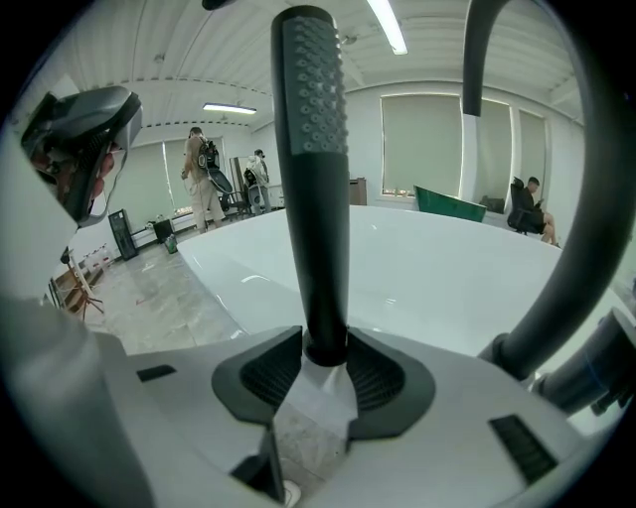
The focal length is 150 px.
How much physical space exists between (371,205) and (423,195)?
1282 millimetres

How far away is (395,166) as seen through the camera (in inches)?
107.68

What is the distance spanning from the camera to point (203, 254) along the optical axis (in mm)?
362

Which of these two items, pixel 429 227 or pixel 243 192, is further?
pixel 243 192

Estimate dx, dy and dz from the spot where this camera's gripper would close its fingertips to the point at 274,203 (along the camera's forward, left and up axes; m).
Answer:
(4.142, 1.345, 1.524)

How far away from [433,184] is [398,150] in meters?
0.998

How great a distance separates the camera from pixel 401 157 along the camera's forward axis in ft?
8.468

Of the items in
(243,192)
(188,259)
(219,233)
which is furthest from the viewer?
(243,192)

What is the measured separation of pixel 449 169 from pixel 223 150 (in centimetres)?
583.9

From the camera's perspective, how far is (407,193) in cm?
284.0

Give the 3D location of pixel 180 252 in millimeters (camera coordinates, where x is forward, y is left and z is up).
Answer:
(360, 426, 2)

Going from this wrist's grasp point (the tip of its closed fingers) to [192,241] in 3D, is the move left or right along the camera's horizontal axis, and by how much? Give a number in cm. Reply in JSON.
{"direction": "left", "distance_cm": 43.0}

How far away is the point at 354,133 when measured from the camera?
277.1 centimetres

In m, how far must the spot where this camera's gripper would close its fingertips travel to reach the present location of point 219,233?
0.526

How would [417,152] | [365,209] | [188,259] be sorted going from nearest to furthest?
[188,259], [365,209], [417,152]

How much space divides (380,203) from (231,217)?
13.271 ft

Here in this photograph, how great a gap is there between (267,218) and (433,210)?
8.547ft

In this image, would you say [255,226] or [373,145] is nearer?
[255,226]

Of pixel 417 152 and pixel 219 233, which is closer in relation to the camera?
pixel 219 233

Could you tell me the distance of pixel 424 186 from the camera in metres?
2.584

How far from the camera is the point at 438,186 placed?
7.953 feet

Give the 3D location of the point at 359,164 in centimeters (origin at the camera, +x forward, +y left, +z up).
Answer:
(303.9, -88.1, 201.1)

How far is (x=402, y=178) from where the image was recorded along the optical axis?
2759 millimetres

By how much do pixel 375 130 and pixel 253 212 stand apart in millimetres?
3772

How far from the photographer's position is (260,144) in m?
4.048

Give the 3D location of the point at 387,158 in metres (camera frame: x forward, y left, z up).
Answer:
(2.741, -1.430, 2.035)
